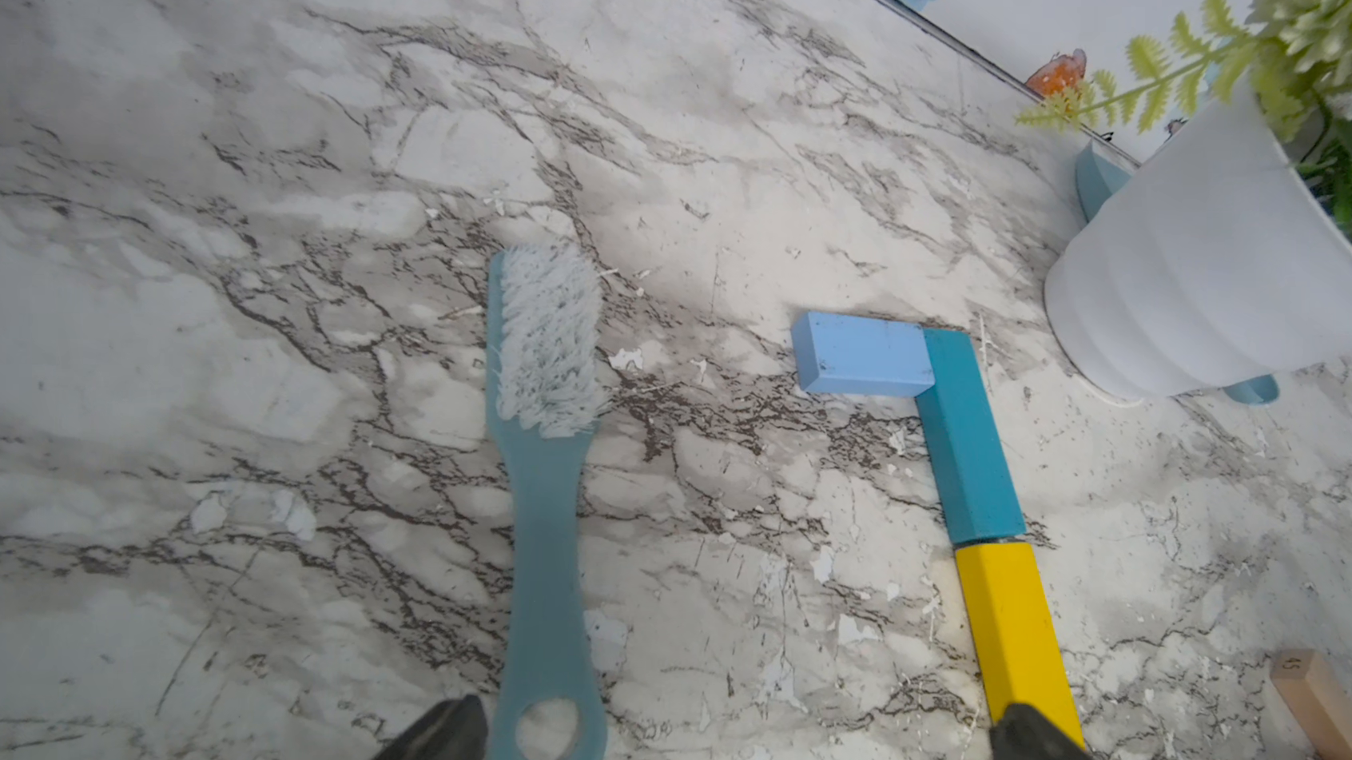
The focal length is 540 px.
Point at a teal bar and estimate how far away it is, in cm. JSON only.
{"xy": [975, 487], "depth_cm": 22.4}
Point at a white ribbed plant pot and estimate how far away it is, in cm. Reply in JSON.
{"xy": [1210, 284], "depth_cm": 23.2}
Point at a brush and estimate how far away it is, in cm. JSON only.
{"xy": [543, 280], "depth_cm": 18.3}
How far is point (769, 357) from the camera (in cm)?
22.6
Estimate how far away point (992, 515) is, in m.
0.22
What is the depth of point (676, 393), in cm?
20.4
